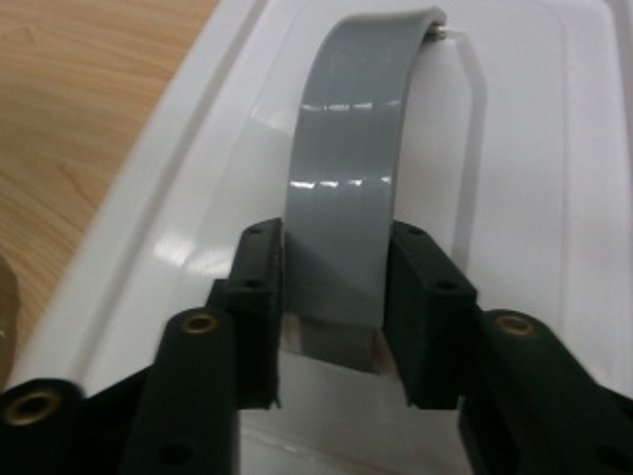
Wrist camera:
point column 331, row 111 range from camera - 8.6 cm
range to point column 608, row 226 - 13.3 cm
point column 281, row 139 or point column 588, row 319 nearer camera - point column 588, row 319
farther target (point column 485, row 361, point column 224, row 276) - point column 224, row 276
